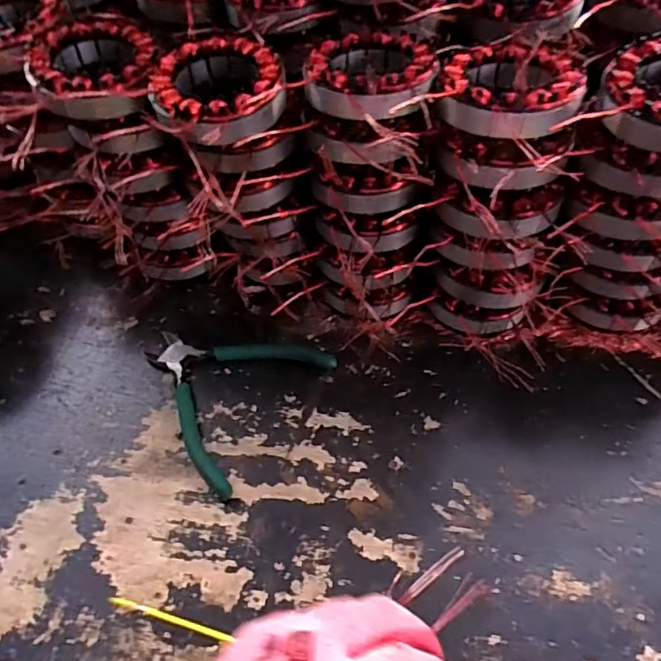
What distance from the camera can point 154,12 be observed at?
43.5 centimetres

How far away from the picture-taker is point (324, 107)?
33.6 cm

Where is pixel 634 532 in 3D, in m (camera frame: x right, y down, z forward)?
(0.193, 0.128, 0.328)

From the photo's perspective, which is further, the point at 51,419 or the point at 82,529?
the point at 51,419

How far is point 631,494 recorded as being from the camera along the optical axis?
34.2cm

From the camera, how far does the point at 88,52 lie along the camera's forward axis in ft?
1.218

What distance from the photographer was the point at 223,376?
0.415 metres

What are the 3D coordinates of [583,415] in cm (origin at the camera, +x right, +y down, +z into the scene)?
(18.5, 6.2, 37.9)

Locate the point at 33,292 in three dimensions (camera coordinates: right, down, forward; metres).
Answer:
(-0.270, -0.034, 0.469)

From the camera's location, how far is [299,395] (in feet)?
1.313

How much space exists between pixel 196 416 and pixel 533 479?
0.245 meters

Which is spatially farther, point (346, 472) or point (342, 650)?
point (346, 472)

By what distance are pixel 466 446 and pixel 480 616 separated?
4.27 inches

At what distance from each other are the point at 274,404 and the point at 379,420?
8.1cm

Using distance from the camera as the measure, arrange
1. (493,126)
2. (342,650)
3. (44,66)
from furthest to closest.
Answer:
1. (44,66)
2. (493,126)
3. (342,650)

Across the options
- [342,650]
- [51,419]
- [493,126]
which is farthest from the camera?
[51,419]

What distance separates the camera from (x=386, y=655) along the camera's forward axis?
8.72 inches

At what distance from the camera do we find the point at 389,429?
1.247 feet

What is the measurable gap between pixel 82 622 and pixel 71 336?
22.7 cm

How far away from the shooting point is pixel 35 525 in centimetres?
34.4

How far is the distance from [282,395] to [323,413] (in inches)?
1.45

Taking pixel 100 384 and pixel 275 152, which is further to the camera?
pixel 100 384

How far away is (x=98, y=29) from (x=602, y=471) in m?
0.469
